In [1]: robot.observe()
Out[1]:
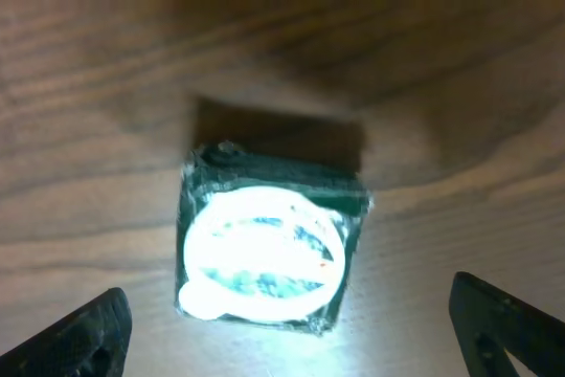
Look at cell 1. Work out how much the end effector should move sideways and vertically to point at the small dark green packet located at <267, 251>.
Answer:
left: 0.4 centimetres; up: 0.7 centimetres
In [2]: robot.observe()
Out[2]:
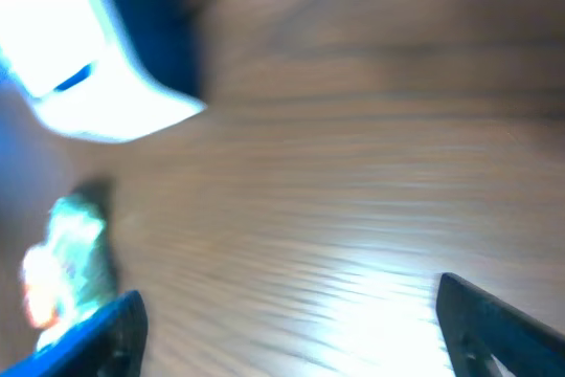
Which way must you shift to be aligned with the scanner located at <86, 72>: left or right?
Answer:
left
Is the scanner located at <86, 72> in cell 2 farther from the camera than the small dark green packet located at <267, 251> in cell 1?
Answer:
yes
